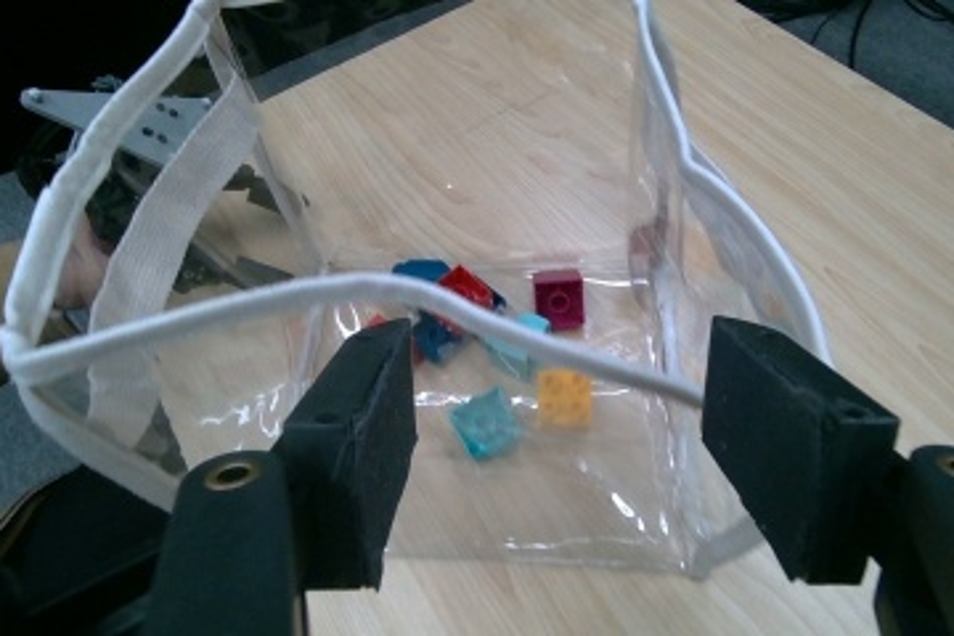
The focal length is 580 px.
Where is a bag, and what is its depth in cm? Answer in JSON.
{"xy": [586, 486], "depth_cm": 33.2}
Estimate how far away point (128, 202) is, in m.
0.34
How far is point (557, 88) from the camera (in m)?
0.50
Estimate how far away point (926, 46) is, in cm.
145.8
